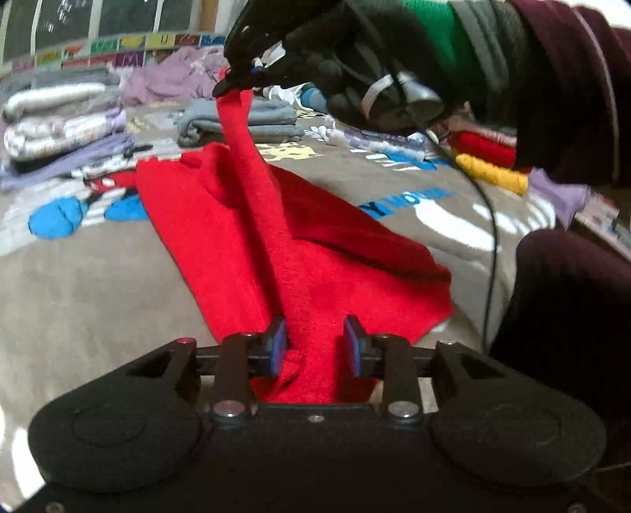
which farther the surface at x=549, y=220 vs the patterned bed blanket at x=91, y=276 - The surface at x=549, y=220
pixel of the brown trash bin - Not in the image
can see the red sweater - Yes
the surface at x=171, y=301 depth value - 16.6 centimetres
